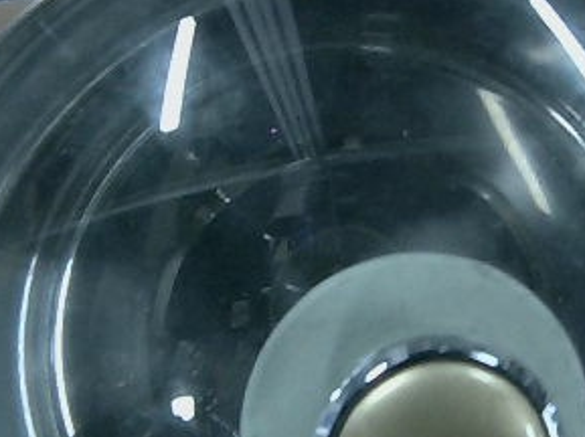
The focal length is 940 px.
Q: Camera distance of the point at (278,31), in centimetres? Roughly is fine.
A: 22
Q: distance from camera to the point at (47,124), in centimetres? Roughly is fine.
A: 22
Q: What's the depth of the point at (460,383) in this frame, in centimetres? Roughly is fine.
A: 16
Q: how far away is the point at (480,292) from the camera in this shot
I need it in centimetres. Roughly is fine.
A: 18
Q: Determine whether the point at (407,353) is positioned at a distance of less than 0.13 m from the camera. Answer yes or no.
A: no
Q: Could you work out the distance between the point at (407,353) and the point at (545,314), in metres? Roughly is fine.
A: 0.04
